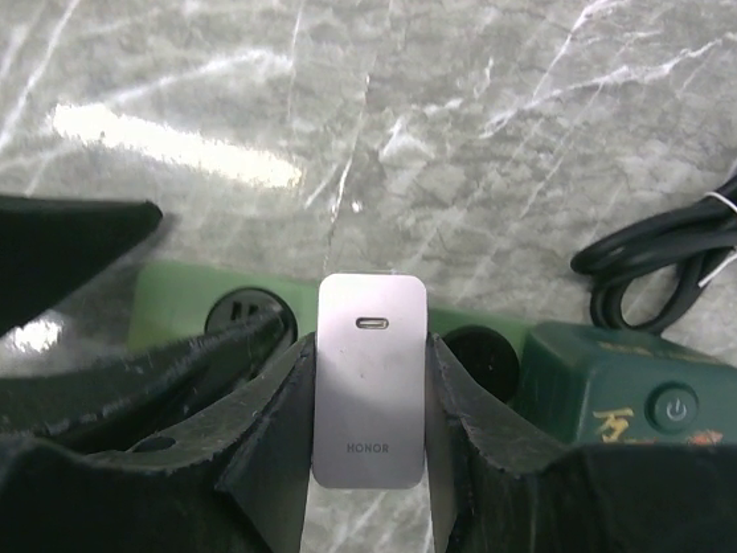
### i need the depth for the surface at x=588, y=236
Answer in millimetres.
I'd say 248 millimetres.

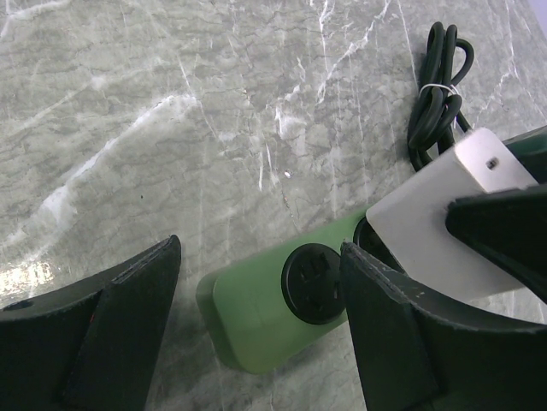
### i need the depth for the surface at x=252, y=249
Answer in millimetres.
I'd say 180 millimetres.

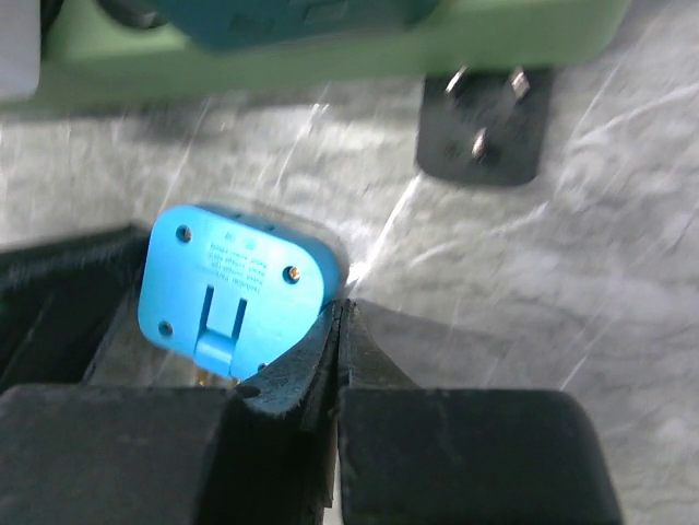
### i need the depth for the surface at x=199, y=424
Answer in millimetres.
I'd say 32 millimetres.

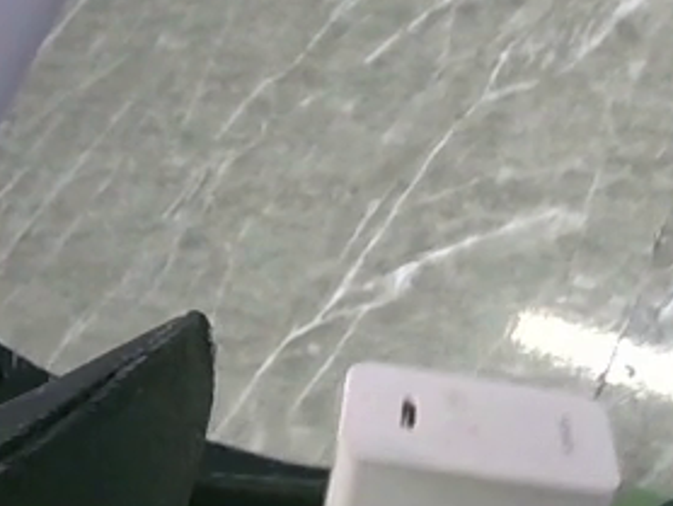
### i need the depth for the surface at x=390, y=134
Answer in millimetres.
I'd say 477 millimetres.

